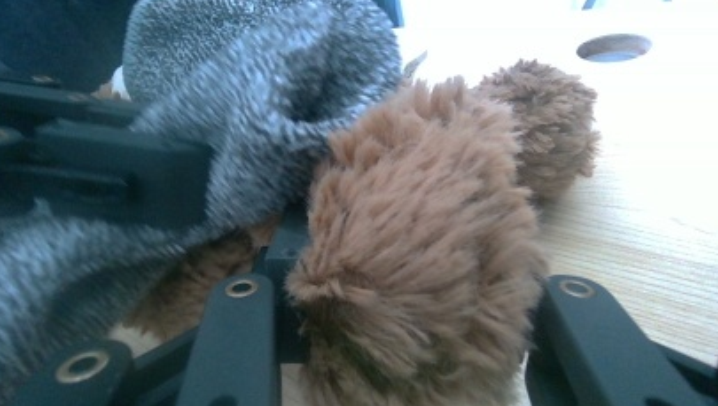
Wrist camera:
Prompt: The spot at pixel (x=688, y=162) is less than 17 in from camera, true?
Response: Yes

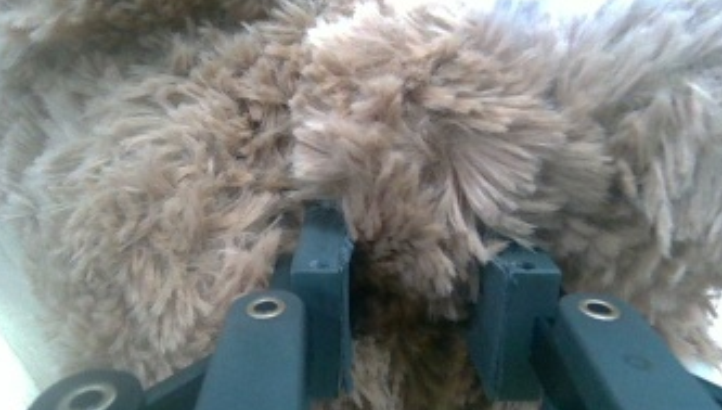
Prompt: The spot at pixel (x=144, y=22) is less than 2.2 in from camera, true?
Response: No

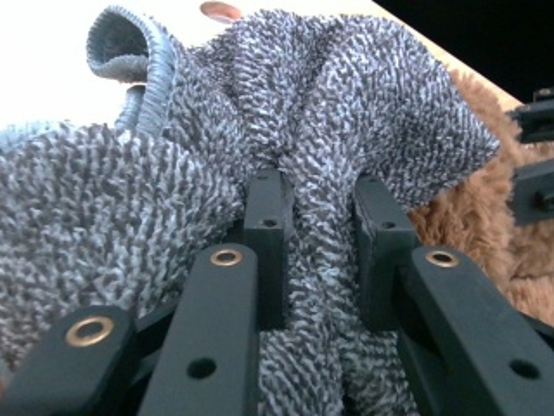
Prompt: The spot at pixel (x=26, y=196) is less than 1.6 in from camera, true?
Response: No

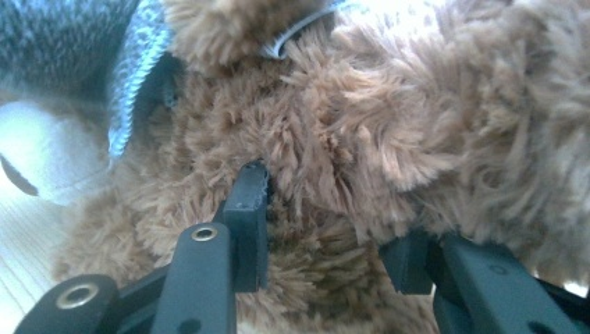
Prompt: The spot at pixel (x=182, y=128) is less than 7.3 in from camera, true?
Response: Yes

